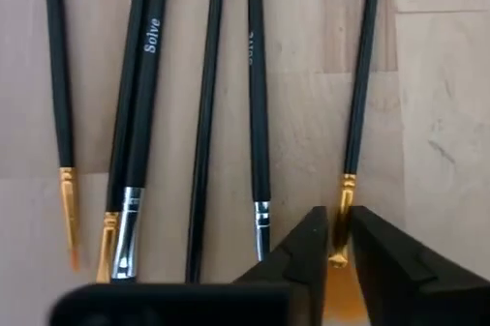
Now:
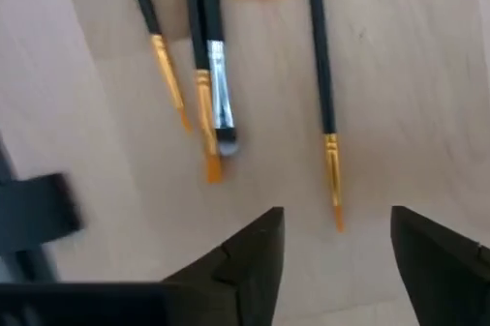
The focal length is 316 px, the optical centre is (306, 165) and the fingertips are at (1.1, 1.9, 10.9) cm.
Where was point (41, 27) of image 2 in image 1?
out of view
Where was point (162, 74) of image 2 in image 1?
[62, 210]
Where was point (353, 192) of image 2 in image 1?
out of view
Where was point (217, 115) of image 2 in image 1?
[115, 264]
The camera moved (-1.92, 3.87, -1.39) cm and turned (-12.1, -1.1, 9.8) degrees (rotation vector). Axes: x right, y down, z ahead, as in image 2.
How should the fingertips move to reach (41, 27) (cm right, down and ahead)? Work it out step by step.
Same point in image 1: out of view, so can't triangulate
Estimated depth ≈ 11.1 cm
Right of the camera = (x - centre x) × depth / focal length = (41 - 306) × 11.1 / 316 = -9.3 cm
Down from the camera = (y - centre y) × depth / focal length = (27 - 165) × 11.1 / 316 = -4.8 cm
Offset = (right, down, depth) - fingertips = (-9.3, -4.8, 11.1) - (1.1, 1.9, 10.9) = (-10.4, -6.7, 0.2) cm
Would the fingertips close on that exact spot? no
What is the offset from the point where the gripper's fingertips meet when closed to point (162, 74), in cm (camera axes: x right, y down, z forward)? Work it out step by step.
Same point in image 1: (62, 210)
Lens distortion: small
Corrected for the turn = (62, 210) rotated by (12.1, 1.1, -9.8) degrees = (82, 182)
Shift in y = 182 - 74 = 108 px
Pixels from centre = 182 - 165 = 17 px
Depth = (focal length × move down - pixels from centre × move ahead) / shift = (316 × 3.87 - 17 × (-1.39)) / 108 = (1222.92 - (-23.63)) / 108 = 1246.55 / 108 = 11.5 cm
Right of the camera = (x - centre x) × depth / focal length = (162 - 306) × 11.5 / 316 = -5.2 cm
Down from the camera = (y - centre y) × depth / focal length = (74 - 165) × 11.5 / 316 = -3.3 cm
Offset = (right, down, depth) - fingertips = (-5.2, -3.3, 11.5) - (1.1, 1.9, 10.9) = (-6.3, -5.2, 0.6) cm
Would the fingertips close on that exact spot? no
